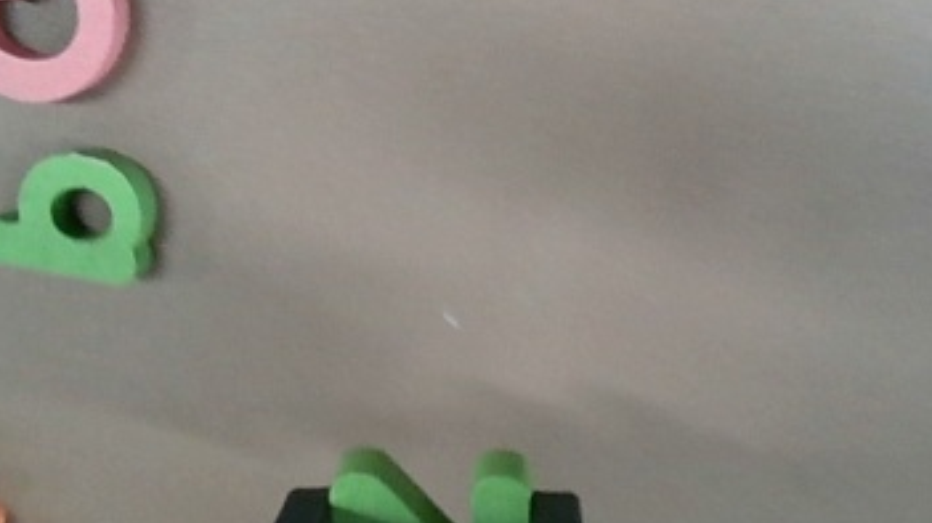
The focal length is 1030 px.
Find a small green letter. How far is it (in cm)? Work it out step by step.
Pixel: (46, 240)
Opposite edges: (58, 275), (80, 152)
Size in pixels = √((80 − 58)² + (275 − 152)²) = 125 px
Actual size ≈ 2.4 cm
Depth = focal length × actual size ÷ size in pixels = 1030 × 2.4 ÷ 125 = 19.8 cm
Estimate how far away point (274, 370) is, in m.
0.207
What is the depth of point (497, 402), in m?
0.206
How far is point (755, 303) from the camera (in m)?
0.199
